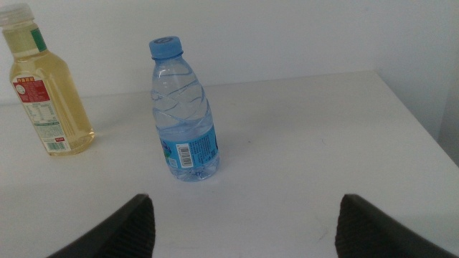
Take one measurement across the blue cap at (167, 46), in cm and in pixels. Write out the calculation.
Actual size ≈ 3.0 cm
Opposite edges: (150, 51), (180, 44)
Size in pixels = √((180 − 150)² + (51 − 44)²) = 31 px
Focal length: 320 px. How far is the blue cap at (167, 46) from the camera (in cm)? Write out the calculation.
Distance = focal length × actual size / size in pixels = 320 × 3.0 / 31 = 31.0 cm
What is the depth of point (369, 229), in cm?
9.3
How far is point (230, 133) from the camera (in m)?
0.482
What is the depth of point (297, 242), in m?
0.299
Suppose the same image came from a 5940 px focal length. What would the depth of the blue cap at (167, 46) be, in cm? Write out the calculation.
Distance = focal length × actual size / size in pixels = 5940 × 3.0 / 31 = 574.8 cm
